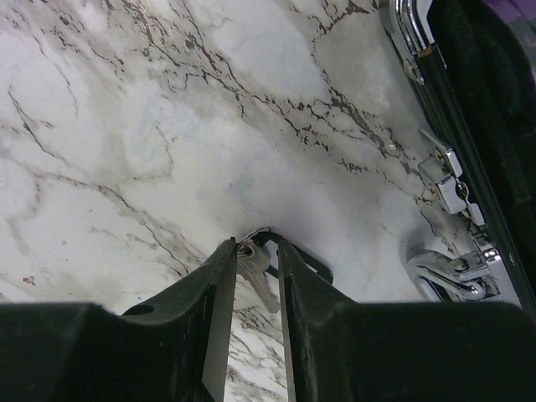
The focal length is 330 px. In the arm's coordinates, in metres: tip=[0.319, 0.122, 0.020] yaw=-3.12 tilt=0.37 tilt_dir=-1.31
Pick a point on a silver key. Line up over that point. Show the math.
Silver key: at (254, 261)
Going straight down, the gripper lands at: (258, 239)
Gap right in the image ≈ -0.002 m
Gap up in the image ≈ -0.013 m
Image right, in the arm's axes = (cos(yaw), sin(yaw)) = (cos(-3.12), sin(-3.12)) = (-1.000, -0.022)
Image up, in the arm's axes = (-sin(yaw), cos(yaw)) = (0.022, -1.000)
Move = gap right * image right + gap up * image up = -0.002 * (-1.000, -0.022) + (-0.013) * (0.022, -1.000) = (0.002, 0.013) m
Goal = tip + move = (0.319, 0.122) + (0.002, 0.013) = (0.321, 0.135) m
Length of the move = sqrt(0.002^2 + 0.013^2) = 0.013 m
Lined up to begin with (within 0.02 m)? 0.013 < 0.02, so yes
